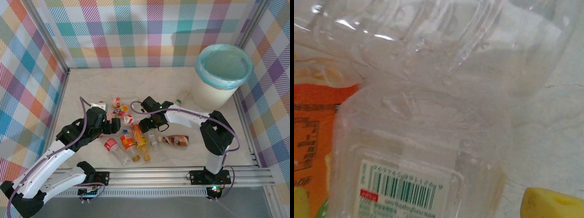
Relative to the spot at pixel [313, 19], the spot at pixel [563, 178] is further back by 2 inches.
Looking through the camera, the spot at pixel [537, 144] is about 5 inches away.
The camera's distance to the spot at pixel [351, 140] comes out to 3 inches.
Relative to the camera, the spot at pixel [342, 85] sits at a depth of 4 inches.
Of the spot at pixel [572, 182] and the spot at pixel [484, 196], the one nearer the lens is the spot at pixel [484, 196].
